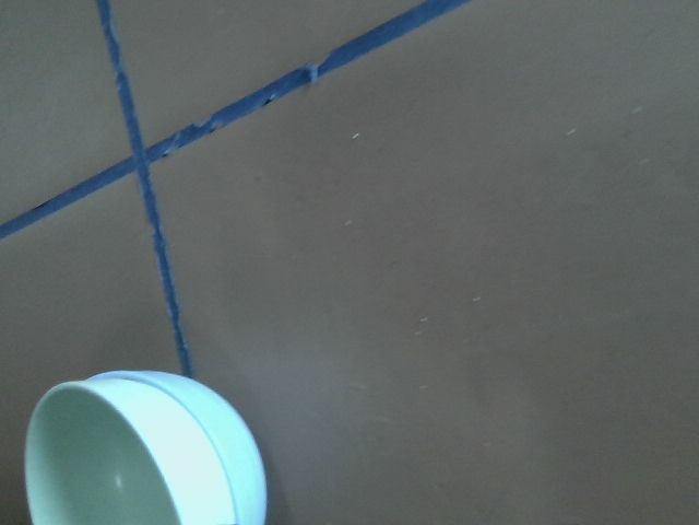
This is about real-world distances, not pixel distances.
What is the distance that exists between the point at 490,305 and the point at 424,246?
4.2 cm

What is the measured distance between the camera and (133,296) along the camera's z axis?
1.055ft

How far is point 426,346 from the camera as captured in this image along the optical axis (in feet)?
0.809

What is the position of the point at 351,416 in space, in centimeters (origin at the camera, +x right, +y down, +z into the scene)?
(0.0, 8.1, 26.4)

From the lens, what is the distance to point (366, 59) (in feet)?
0.839

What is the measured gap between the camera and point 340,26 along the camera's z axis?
0.261m

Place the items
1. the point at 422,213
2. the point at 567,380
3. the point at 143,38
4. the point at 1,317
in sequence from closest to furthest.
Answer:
the point at 567,380, the point at 422,213, the point at 143,38, the point at 1,317

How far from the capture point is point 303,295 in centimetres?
27.4

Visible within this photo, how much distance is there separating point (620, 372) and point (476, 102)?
13.5 centimetres

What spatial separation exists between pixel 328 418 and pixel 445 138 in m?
0.156

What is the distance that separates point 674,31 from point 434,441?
0.677ft

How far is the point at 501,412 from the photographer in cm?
23.3

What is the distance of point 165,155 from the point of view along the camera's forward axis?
1.015 ft

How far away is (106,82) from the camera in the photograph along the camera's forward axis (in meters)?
0.327

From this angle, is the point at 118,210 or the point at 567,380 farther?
the point at 118,210

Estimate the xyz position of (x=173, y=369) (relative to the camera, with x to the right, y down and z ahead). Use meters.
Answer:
(-0.109, 0.066, 0.310)

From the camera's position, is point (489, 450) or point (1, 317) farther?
point (1, 317)

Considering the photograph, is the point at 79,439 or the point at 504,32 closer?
the point at 504,32

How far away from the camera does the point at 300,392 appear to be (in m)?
0.275

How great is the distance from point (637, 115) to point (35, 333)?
392 mm

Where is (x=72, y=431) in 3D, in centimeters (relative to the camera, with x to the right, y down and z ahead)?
(-15.4, 9.4, 27.9)

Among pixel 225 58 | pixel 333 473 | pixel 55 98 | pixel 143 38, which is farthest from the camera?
pixel 55 98

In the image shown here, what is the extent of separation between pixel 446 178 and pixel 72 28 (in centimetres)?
27.9
